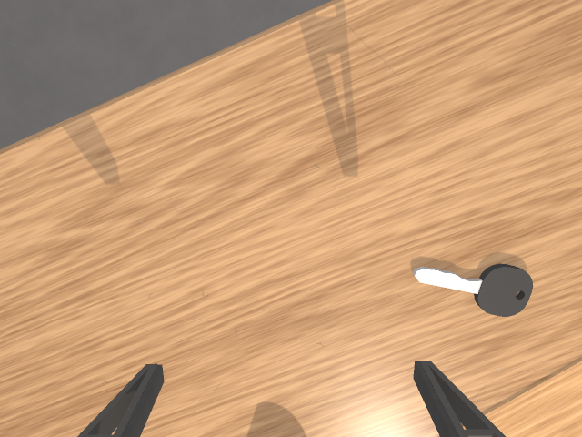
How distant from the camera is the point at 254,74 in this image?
0.147m

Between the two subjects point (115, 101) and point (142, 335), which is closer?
point (115, 101)

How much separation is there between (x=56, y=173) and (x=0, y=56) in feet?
2.825

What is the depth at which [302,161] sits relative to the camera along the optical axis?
0.511ft

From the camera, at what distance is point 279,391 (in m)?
0.182

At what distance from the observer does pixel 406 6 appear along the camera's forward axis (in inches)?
5.62

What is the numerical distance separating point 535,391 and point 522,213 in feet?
0.287

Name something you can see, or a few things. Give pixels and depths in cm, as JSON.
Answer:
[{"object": "key", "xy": [486, 288], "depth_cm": 16.7}]

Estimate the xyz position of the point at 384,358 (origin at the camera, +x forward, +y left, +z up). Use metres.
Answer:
(0.179, -0.042, -0.063)

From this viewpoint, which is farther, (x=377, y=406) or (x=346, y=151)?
(x=377, y=406)

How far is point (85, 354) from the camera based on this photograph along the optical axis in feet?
0.572

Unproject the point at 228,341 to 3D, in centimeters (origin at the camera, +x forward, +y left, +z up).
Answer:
(17.5, 2.8, -5.5)

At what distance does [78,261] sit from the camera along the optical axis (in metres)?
0.164

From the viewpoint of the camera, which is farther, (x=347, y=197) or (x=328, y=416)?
(x=328, y=416)

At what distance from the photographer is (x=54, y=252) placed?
162mm

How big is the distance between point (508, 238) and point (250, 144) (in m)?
0.115

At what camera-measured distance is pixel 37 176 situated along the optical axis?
154mm

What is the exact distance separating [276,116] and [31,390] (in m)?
0.164
